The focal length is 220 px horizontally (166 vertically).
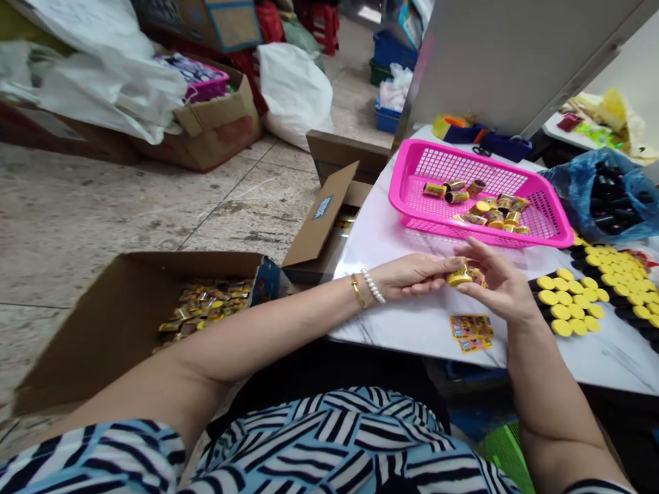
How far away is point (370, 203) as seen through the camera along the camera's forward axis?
41.4 centimetres

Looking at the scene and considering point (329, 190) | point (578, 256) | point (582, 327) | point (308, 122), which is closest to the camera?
point (582, 327)

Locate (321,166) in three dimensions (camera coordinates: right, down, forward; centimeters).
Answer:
(-2.8, -47.9, 106.9)

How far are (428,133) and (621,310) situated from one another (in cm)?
74.8

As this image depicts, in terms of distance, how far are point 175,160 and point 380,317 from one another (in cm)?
145.8

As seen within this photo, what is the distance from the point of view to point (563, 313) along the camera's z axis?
0.826ft

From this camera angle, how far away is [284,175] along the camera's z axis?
144.0 cm

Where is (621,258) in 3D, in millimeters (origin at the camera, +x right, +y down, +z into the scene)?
(624, 36, 300)

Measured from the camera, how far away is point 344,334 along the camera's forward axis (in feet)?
1.01

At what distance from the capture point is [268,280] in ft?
2.77

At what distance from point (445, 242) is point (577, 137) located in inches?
41.24

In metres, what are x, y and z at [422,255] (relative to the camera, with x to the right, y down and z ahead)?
(0.127, 0.016, 0.294)

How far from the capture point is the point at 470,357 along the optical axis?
27.2cm

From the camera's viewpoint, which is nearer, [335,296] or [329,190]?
[335,296]

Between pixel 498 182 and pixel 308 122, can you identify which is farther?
pixel 308 122

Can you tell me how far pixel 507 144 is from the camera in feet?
1.71

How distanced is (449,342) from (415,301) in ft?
0.30

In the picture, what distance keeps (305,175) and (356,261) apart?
1.23 meters

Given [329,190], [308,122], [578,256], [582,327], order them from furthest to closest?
[308,122] > [329,190] > [578,256] > [582,327]

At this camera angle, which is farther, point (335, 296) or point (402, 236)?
point (402, 236)

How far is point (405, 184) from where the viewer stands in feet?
1.48

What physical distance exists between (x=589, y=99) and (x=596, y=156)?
1.17 m

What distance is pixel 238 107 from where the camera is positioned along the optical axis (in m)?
1.23
